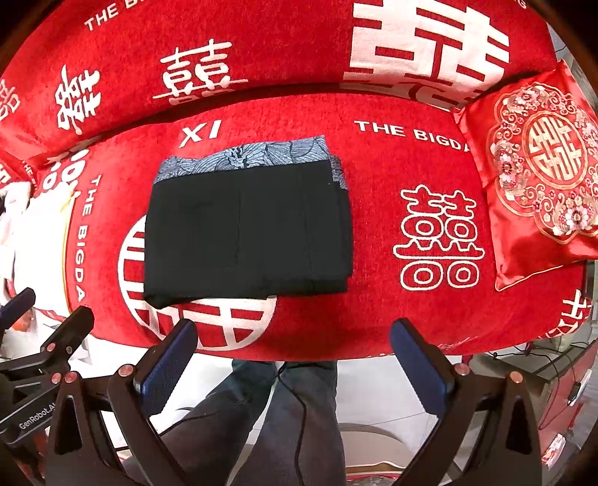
Let me know the depth of the point at 397,131. Tell me briefly. The scene depth at the point at 397,131 is 344mm.
Compared with the point at 171,154, is the point at 454,308 farther from the camera? Reply YES or NO. NO
If I'm looking through this camera, how far away is the point at 224,335? Use a full sentence. The distance between the lens and the point at 224,335 is 332mm.
Tell me how far into the scene the point at 348,304 sits, measured from the camera. Tell me briefly. Measured from the camera, the point at 348,304 is 310mm away.
